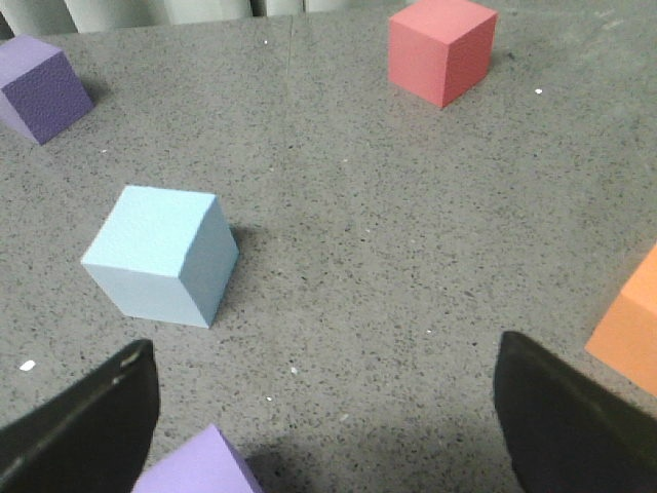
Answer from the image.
Input: Looking at this photo, is the surface at (33, 439) or the surface at (453, 259) farther from where the picture was taken?
Output: The surface at (453, 259)
Input: How far from the camera would you say the surface at (141, 252) is?
Output: About 284mm
Input: closer to camera: the surface at (420, 348) or the surface at (383, 241)?
Output: The surface at (420, 348)
Input: From where the camera stands, is the surface at (572, 244) or the surface at (479, 457) closer?
Output: The surface at (479, 457)
Input: If I drew a straight line from the surface at (479, 457) to the surface at (383, 241), how long would it be?
Output: About 145mm
Input: So how far is the surface at (572, 244) from the surface at (420, 348)?
Output: About 126mm
Input: Find the real distance, not the image one, between the surface at (33, 439) and the surface at (141, 252).
Output: About 218mm
